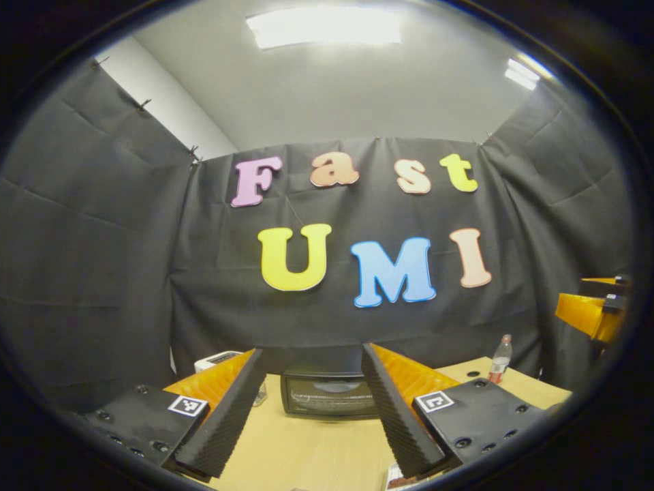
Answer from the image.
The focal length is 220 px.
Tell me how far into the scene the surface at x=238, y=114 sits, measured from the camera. 213.9 centimetres
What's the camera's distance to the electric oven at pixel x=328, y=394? 45.7 centimetres
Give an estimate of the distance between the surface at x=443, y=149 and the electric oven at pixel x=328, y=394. 160.0 centimetres
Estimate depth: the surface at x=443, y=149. 119.3 centimetres
